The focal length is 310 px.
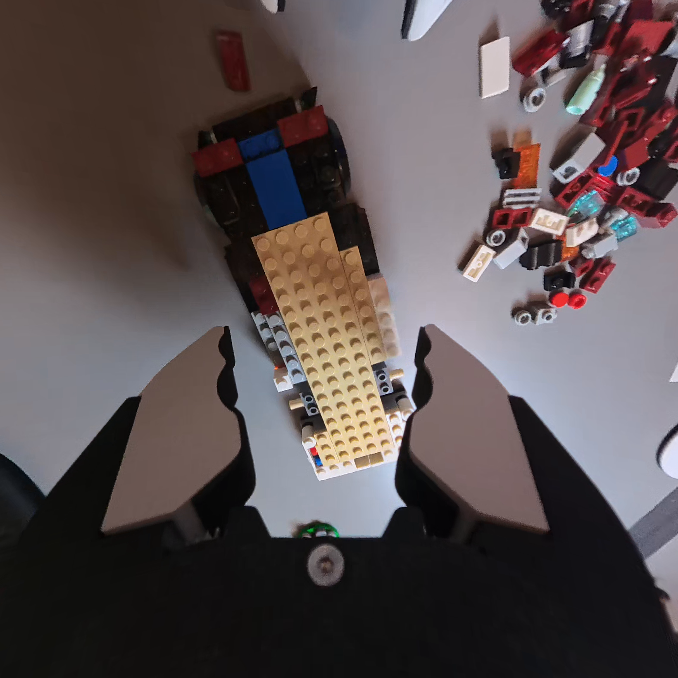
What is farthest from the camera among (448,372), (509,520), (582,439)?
(582,439)

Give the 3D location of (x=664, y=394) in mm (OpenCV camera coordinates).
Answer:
(203, 35, 204)

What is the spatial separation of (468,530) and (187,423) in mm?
68

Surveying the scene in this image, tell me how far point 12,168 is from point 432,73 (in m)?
0.171

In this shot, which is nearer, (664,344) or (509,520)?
(509,520)

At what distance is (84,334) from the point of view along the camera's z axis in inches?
6.00

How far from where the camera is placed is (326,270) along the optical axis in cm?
13.2

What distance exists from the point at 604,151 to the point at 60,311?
0.838ft

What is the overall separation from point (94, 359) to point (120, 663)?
16.0 cm

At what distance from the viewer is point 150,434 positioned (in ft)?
0.242

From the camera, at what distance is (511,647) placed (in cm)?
4.1

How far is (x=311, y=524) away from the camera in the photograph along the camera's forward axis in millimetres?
226

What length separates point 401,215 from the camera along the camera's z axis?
0.478 ft

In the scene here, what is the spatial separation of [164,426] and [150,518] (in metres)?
0.024

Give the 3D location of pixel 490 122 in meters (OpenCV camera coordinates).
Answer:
(0.062, -0.089, 0.134)

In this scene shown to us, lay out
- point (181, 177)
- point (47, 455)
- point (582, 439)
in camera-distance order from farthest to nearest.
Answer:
point (582, 439)
point (47, 455)
point (181, 177)

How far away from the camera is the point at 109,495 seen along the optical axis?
6.0cm

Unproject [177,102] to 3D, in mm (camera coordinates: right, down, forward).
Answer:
(-63, -91, 120)

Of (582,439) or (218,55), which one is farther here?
(582,439)

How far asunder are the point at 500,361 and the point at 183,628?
18.4cm

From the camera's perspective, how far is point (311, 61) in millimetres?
120

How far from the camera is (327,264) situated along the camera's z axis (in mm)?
129

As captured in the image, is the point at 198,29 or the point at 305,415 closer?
the point at 198,29
